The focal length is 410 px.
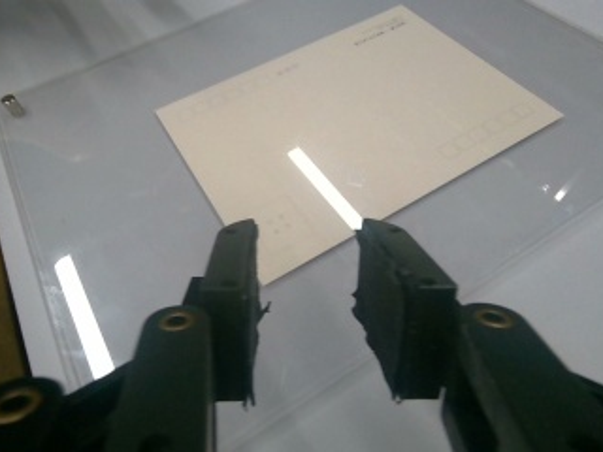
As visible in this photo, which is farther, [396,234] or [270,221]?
[270,221]

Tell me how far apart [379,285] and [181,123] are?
0.602 feet

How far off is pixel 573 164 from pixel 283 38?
0.605 feet

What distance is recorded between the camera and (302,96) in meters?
0.241

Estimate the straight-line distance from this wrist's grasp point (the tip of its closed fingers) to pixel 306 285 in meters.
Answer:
0.069

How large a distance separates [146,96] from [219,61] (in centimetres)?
5.3

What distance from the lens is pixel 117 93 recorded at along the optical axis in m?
0.247

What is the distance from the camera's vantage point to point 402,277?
77mm

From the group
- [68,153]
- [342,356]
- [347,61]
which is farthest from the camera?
[347,61]

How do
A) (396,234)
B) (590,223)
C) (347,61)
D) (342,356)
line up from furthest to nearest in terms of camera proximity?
(347,61), (590,223), (342,356), (396,234)

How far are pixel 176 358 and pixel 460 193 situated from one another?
176 millimetres

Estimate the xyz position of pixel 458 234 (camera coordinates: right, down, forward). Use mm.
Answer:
(71, 4, 191)

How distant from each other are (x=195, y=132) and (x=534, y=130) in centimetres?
18.2

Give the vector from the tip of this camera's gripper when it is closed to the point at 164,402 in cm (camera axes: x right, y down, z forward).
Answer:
(-1.9, 1.7, -6.0)

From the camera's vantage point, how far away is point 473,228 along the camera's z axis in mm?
193

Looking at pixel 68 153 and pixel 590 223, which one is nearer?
pixel 590 223

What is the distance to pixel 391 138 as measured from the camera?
0.223 metres

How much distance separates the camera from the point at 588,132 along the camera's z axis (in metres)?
0.223

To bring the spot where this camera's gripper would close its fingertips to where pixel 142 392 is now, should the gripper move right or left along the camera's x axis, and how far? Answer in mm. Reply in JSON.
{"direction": "left", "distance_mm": 22}

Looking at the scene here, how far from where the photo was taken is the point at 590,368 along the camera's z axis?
161mm

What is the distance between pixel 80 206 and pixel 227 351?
0.548ft

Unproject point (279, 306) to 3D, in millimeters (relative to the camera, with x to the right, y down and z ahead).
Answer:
(-9, 34, 174)

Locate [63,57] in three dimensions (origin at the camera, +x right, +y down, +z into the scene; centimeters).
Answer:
(-16.4, -11.6, 26.9)

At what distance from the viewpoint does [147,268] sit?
18.4 centimetres

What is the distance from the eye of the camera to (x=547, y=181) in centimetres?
20.6

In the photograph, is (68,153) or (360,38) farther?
(360,38)

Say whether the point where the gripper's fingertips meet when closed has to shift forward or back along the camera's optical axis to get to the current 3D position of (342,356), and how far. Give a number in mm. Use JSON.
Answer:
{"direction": "forward", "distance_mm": 50}
